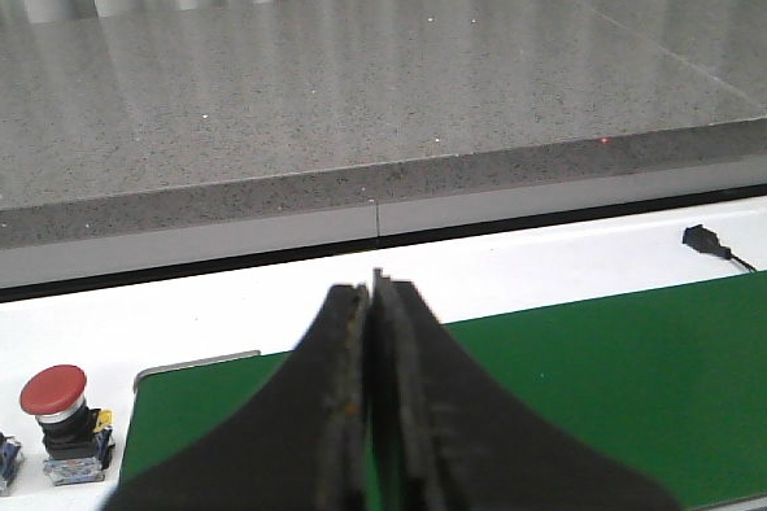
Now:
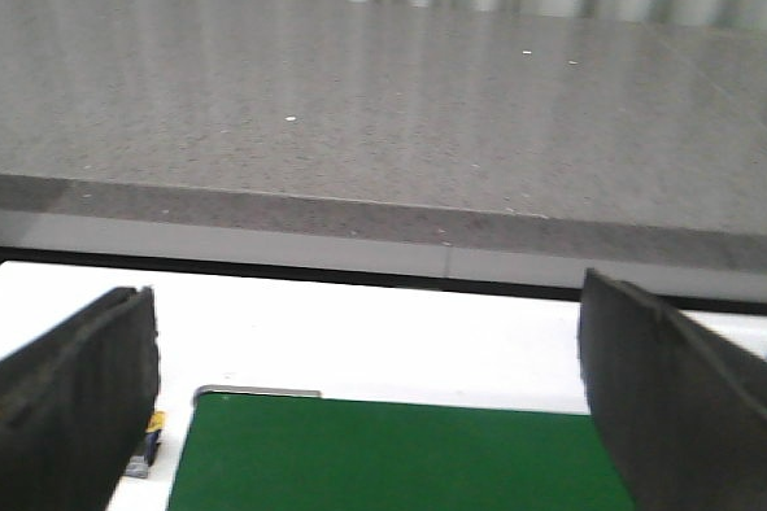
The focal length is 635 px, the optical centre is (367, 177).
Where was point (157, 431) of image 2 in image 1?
[106, 430]
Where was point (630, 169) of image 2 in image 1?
[533, 101]
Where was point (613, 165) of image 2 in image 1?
[517, 100]
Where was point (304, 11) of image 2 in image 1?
[209, 20]
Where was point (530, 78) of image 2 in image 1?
[434, 41]
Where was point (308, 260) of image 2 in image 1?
[242, 245]
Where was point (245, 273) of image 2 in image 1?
[184, 271]
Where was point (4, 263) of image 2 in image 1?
out of view
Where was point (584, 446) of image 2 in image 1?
[513, 345]
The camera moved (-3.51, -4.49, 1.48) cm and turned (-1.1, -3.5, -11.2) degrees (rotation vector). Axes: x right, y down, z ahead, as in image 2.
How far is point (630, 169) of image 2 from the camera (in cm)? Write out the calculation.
Same point in image 1: (533, 101)
Lens distortion: small
Without the rotation = (533, 101) rotated by (1.1, 3.5, 11.2) degrees = (588, 125)
Disparity in y = 125 - 169 = -44 px
Pixels from centre = 125 - 177 = -52 px
Depth = (focal length · move down - pixels from centre · move ahead) / disparity = (635 · (-4.49) - (-52) · 1.48) / (-44) = (-2851.15 - (-76.96)) / (-44) = -2774.19 / (-44) = 63.0 cm
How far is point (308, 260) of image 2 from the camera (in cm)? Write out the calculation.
Same point in image 1: (242, 245)
Lens distortion: small
Without the rotation = (242, 245) rotated by (1.1, 3.5, 11.2) degrees = (272, 211)
Disparity in y = 211 - 260 = -49 px
Pixels from centre = 211 - 177 = 34 px
Depth = (focal length · move down - pixels from centre · move ahead) / disparity = (635 · (-4.49) - 34 · 1.48) / (-49) = (-2851.15 - 50.32) / (-49) = -2901.47 / (-49) = 59.2 cm
